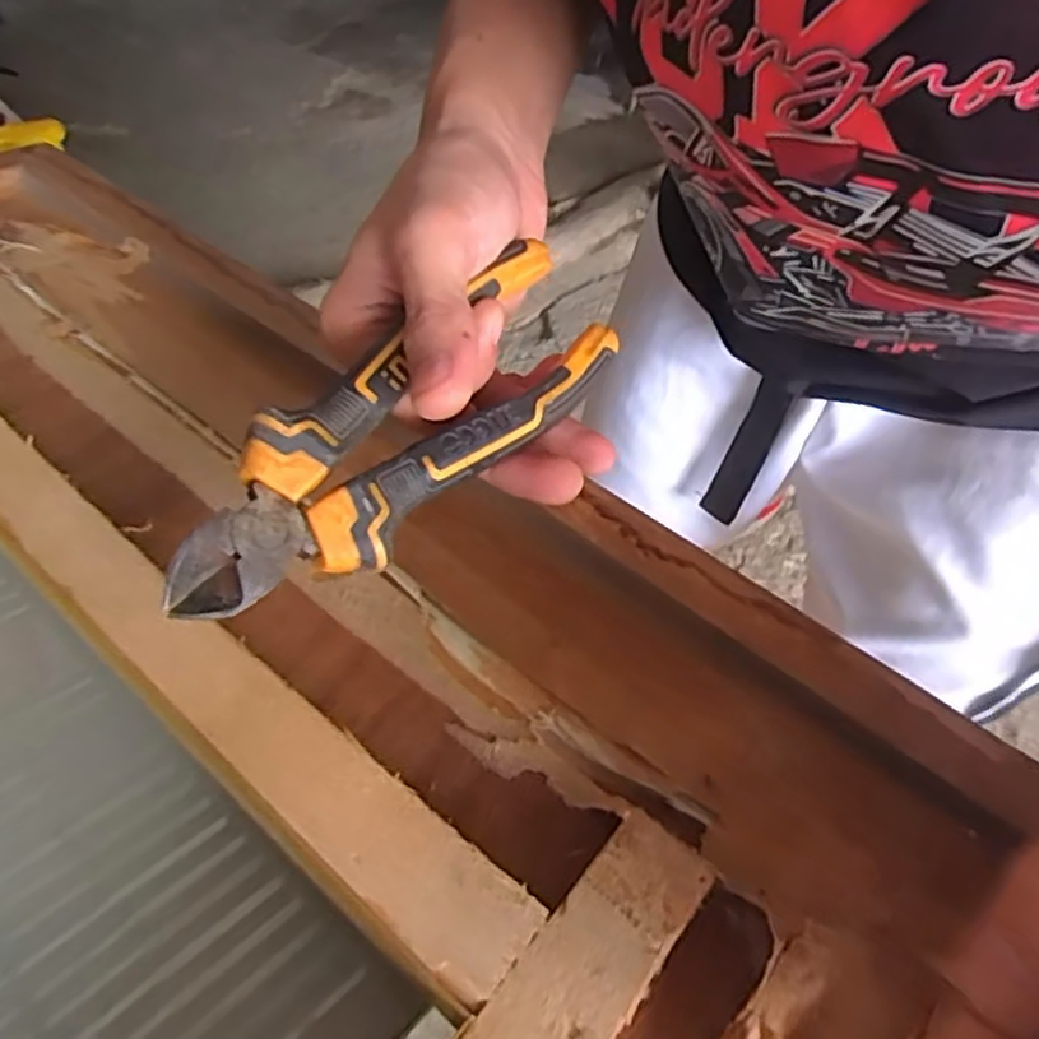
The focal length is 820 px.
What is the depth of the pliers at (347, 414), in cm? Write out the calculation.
Edges: (165, 579), (550, 270)
Physical size across the line of sight ≈ 13.8 cm
Size in the image = √((550 − 165)² + (579 − 270)²) = 494 px
Depth = focal length × physical size / size in the image = 820 × 13.8 / 494 = 22.9 cm
